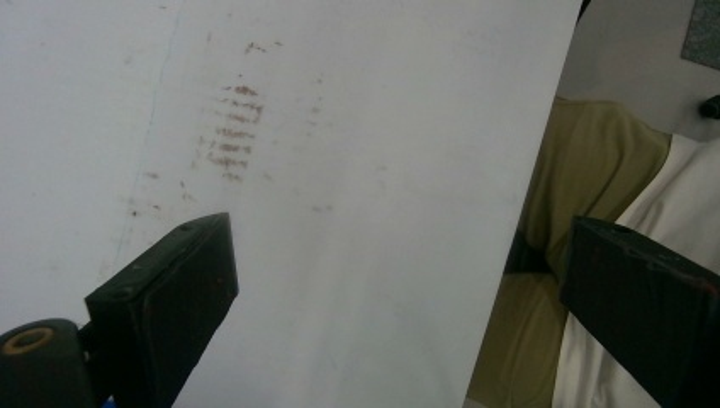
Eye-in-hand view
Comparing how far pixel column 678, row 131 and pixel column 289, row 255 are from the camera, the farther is pixel column 678, row 131.
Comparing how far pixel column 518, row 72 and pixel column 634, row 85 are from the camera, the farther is pixel column 634, row 85.
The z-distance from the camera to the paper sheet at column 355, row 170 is 29.1 centimetres.
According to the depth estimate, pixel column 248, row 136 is 28.2 centimetres from the camera.
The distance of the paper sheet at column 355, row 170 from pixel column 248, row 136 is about 8.6 centimetres.
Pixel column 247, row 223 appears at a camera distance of 28.5 centimetres.
